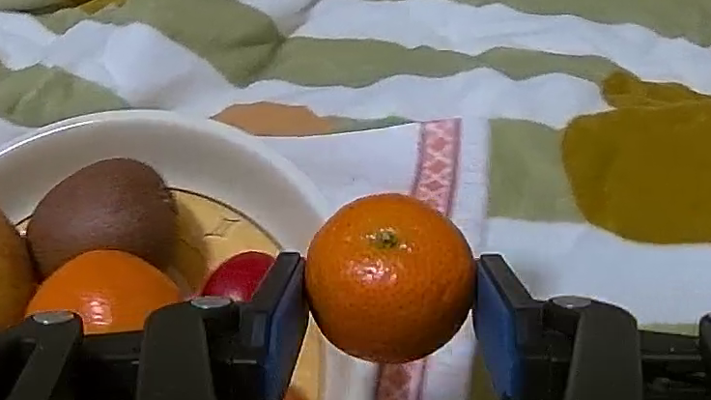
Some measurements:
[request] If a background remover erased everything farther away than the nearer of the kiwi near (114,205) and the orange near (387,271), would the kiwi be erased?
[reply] Yes
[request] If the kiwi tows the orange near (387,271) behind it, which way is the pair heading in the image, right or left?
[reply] Left
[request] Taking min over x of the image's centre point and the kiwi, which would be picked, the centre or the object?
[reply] The object
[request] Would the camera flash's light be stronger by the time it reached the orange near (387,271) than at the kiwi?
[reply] Yes
